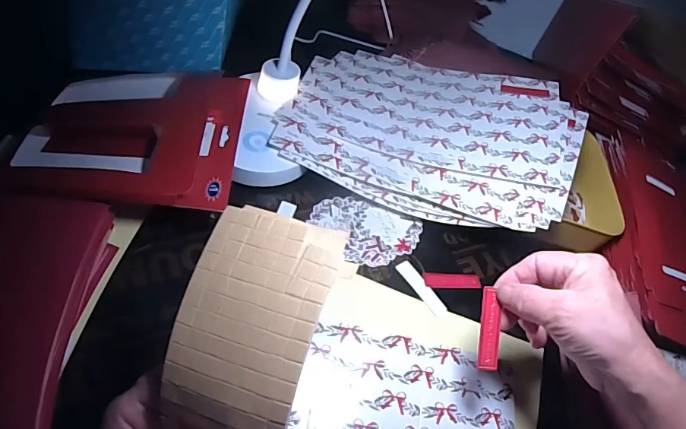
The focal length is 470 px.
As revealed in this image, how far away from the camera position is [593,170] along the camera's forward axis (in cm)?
54.5

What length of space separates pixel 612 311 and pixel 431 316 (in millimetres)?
176

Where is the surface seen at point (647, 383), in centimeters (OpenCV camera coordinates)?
(17.9, 9.9, 22.1)

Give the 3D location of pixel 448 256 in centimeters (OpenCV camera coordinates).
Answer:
(10.3, 4.1, 44.8)

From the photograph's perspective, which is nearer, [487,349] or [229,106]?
[487,349]

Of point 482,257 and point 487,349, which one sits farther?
point 482,257

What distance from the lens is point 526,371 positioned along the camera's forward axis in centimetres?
38.2

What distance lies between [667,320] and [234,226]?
42.7 centimetres

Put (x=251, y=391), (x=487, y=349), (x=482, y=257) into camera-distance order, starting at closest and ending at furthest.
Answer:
1. (x=251, y=391)
2. (x=487, y=349)
3. (x=482, y=257)

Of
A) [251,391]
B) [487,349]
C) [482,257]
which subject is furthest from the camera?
[482,257]

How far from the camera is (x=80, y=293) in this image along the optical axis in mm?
314

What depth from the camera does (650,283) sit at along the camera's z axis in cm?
40.7

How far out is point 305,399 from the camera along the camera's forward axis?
32.3 centimetres

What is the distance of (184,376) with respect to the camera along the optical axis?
21.4 cm

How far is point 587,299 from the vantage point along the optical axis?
0.259 meters

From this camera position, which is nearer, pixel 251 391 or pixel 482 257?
pixel 251 391

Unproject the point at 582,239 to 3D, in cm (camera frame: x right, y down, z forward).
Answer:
(25.3, 2.3, 45.0)

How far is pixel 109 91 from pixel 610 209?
596 mm

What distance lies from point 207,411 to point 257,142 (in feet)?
0.952

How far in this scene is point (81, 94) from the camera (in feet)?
1.529

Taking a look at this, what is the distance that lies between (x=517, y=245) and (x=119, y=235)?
397mm

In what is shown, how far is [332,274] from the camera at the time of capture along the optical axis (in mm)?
235

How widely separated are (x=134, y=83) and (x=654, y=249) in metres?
0.613
